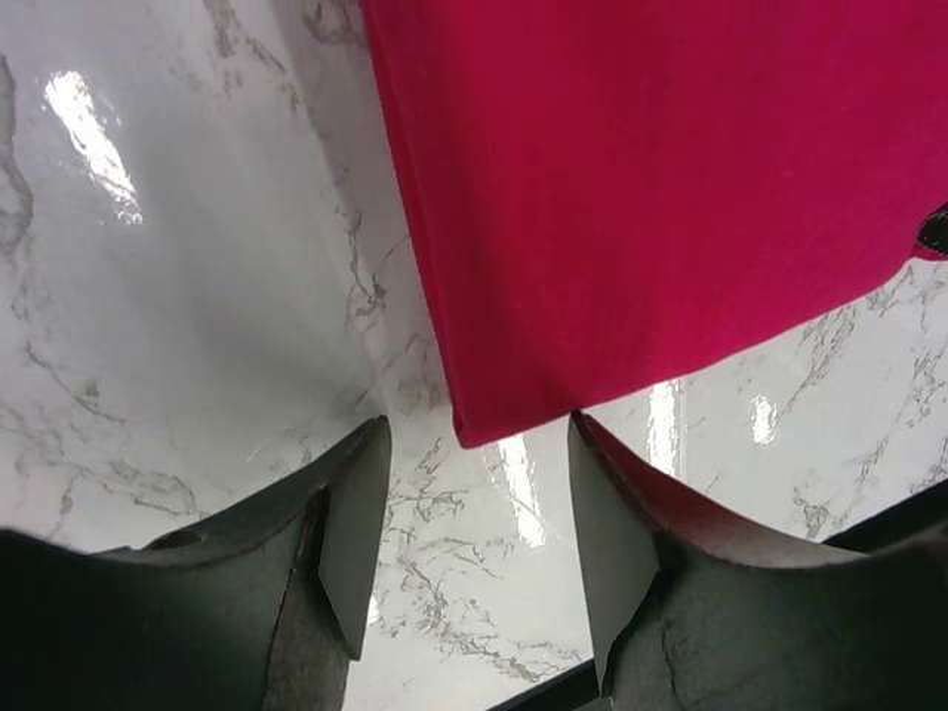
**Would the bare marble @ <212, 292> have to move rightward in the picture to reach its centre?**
Yes.

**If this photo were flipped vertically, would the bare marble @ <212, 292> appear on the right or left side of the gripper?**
Left.

